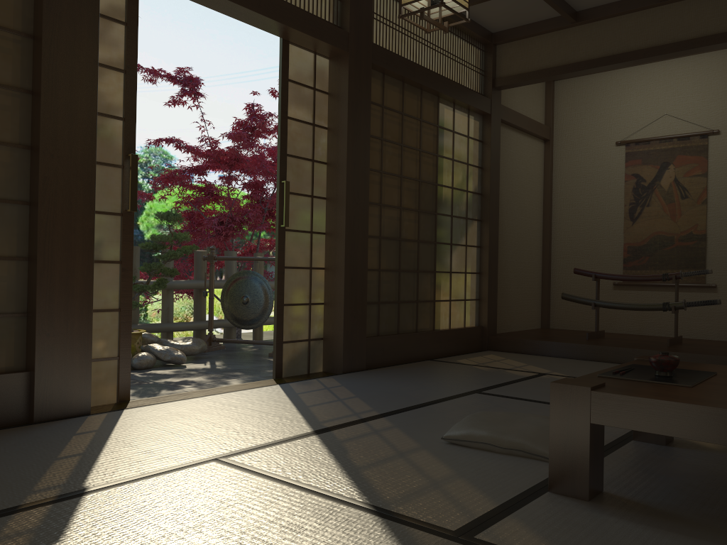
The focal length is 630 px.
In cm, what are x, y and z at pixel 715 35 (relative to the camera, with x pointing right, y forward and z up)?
(266, 477, 180)

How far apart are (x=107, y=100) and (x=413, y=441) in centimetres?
228

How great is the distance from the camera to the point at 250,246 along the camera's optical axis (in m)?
8.77

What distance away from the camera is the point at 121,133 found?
3.29 meters

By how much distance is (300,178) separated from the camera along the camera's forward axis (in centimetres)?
430

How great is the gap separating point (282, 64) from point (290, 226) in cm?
107

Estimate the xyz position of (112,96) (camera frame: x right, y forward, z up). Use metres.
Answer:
(-1.30, 3.25, 0.91)

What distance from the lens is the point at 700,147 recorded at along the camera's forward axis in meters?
6.07

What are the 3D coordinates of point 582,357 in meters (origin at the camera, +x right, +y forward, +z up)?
(1.86, 5.36, -0.72)

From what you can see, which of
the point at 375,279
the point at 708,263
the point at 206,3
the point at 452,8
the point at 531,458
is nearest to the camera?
the point at 531,458

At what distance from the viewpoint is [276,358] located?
413cm

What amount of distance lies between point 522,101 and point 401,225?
8.28 ft

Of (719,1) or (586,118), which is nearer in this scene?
(719,1)

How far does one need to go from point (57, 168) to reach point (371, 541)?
2.19 metres

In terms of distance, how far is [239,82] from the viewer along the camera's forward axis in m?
10.8

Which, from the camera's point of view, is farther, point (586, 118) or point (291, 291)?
point (586, 118)

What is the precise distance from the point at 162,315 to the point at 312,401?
3591mm

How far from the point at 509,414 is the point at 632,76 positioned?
16.6 ft

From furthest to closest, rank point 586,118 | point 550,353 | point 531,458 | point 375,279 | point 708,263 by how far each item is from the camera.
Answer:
1. point 586,118
2. point 708,263
3. point 550,353
4. point 375,279
5. point 531,458

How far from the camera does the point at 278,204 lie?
4133mm

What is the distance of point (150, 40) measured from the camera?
32.8ft

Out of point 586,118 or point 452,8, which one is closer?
point 452,8

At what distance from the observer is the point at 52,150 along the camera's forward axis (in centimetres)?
282
